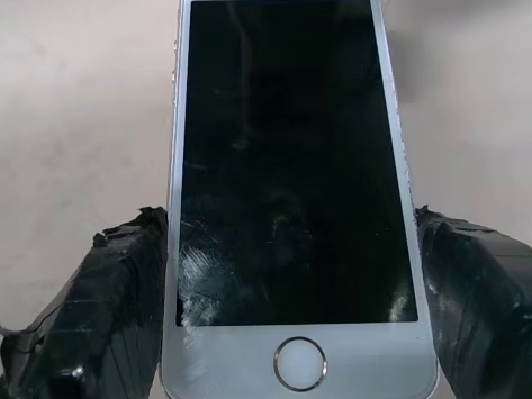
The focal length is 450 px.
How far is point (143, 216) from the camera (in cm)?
9.7
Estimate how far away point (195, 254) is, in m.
0.096
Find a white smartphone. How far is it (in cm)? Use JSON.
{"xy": [286, 147], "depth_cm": 10.7}
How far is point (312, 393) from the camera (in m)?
0.086
